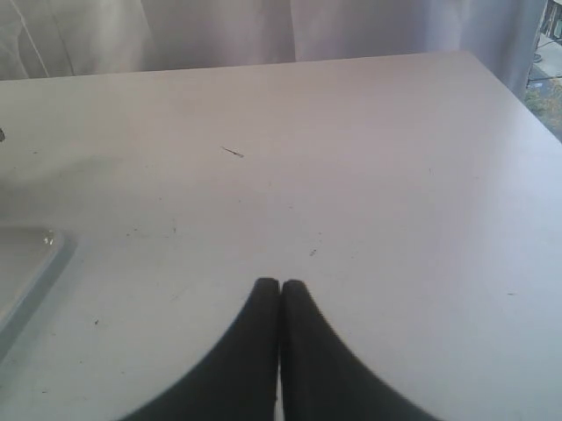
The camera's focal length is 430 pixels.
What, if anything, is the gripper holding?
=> The gripper does not appear to be holding anything.
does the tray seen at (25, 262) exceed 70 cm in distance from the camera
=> no
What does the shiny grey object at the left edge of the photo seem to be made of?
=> It seems to be made of metal.
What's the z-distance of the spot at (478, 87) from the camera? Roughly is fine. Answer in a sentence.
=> In camera coordinates, the spot at (478, 87) has a depth of 57 cm.
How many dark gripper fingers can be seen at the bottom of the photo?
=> Two
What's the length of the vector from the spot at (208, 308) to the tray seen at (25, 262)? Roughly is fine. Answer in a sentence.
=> The spot at (208, 308) and the tray seen at (25, 262) sit about 18 cm from each other.
